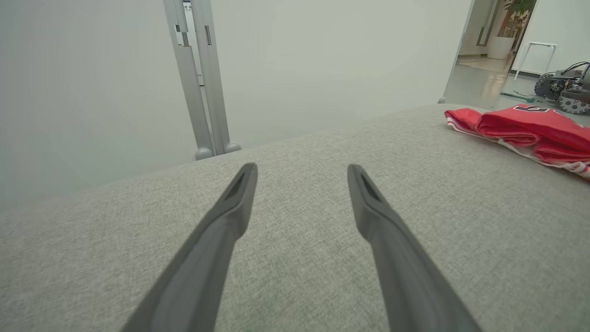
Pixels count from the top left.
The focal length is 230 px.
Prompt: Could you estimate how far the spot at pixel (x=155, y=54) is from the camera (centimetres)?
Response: approx. 42.4 centimetres

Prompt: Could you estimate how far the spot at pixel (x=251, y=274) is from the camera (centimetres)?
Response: approx. 12.9 centimetres

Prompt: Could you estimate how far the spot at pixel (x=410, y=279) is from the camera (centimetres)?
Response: approx. 6.0 centimetres

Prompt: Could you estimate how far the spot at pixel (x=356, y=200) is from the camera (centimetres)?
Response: approx. 9.4 centimetres

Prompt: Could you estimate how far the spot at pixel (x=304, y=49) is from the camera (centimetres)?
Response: approx. 56.1 centimetres

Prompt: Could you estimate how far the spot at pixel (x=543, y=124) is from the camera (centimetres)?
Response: approx. 23.6 centimetres

